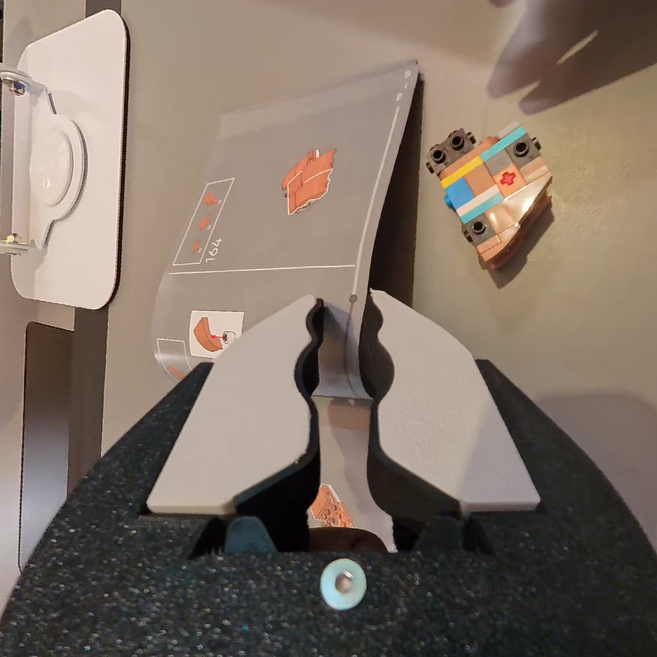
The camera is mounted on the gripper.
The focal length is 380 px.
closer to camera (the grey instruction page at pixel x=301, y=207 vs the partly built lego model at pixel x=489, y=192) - the partly built lego model
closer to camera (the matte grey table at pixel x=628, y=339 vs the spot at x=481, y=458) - the spot at x=481, y=458
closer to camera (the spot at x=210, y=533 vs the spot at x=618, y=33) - the spot at x=210, y=533
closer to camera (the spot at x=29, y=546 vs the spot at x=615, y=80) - the spot at x=615, y=80
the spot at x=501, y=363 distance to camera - 6.4 inches
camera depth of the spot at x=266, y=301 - 6.4 inches
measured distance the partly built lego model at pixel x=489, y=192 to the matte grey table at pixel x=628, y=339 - 3.1 inches
